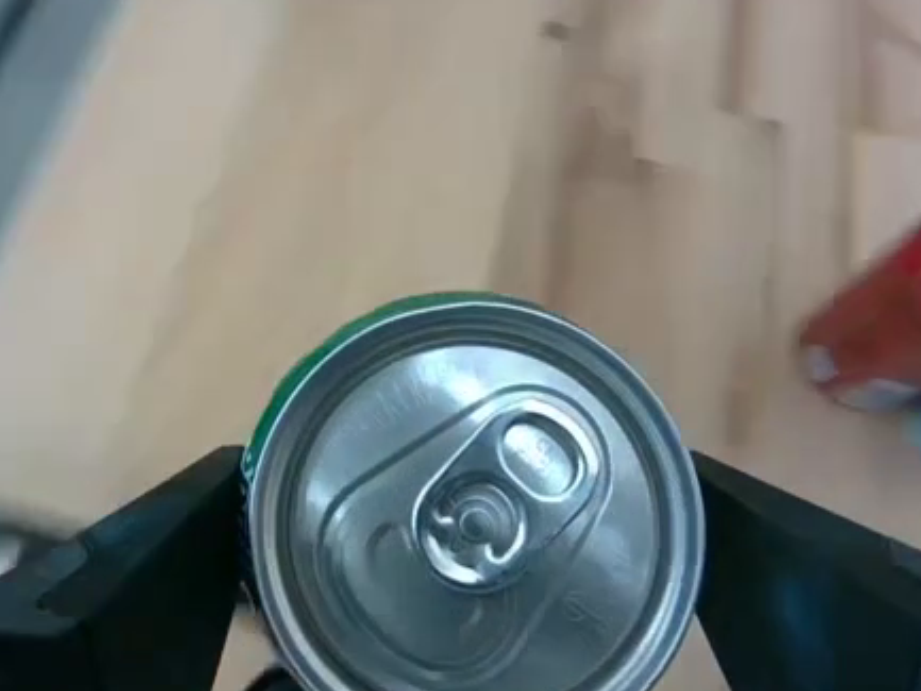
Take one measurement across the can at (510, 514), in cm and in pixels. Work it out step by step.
True size: about 5.5 cm
Edges: (247, 514), (700, 514)
Size in the image = 700 - 247 = 453 px
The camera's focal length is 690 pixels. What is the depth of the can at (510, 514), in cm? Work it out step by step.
Depth = focal length * true size / size in the image = 690 * 5.5 / 453 = 8.4 cm
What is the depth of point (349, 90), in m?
0.470
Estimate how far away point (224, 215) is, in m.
0.443
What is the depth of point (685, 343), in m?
0.393
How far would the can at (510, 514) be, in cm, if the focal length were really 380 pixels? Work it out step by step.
Depth = focal length * true size / size in the image = 380 * 5.5 / 453 = 4.6 cm
